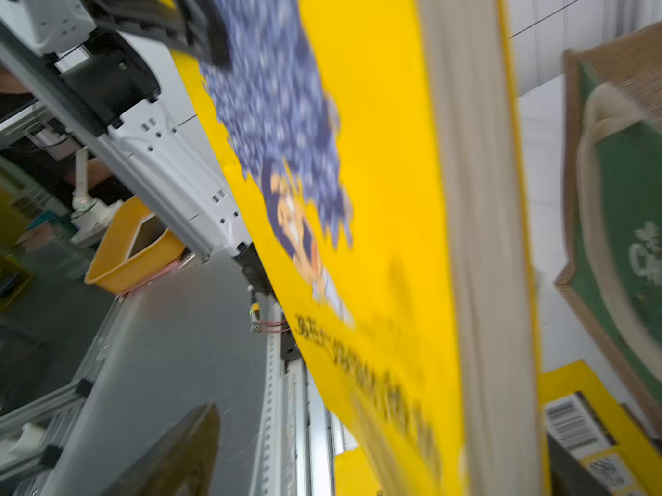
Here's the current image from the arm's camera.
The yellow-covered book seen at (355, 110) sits 8.2 cm from the gripper's fingertips.
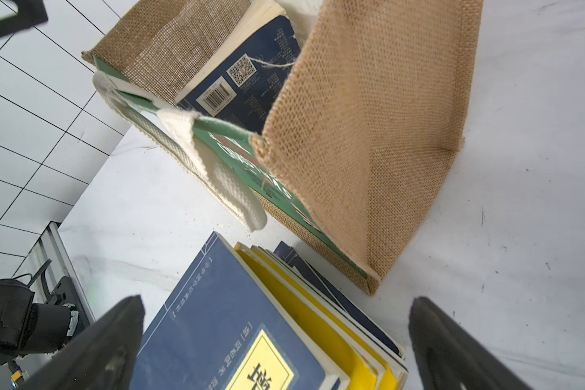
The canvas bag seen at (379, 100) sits 13.7 cm from the gripper's fingertips.
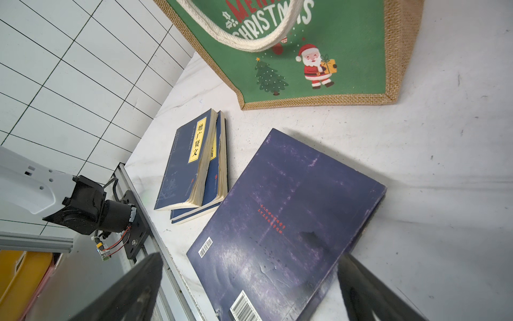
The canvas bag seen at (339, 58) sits 21.5 cm from the gripper's fingertips.
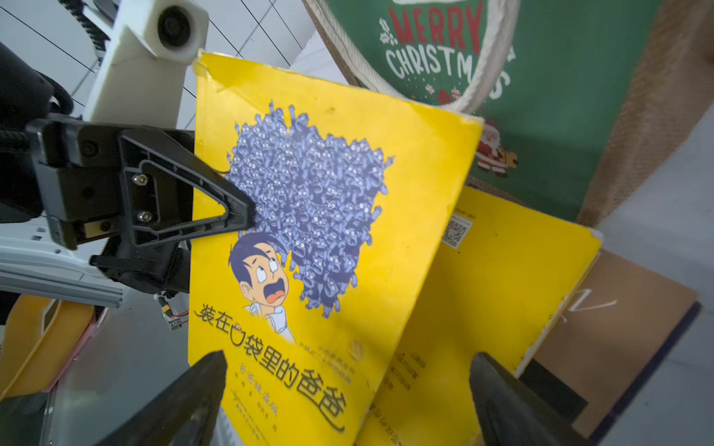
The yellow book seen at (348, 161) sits 7.6 cm from the gripper's fingertips.
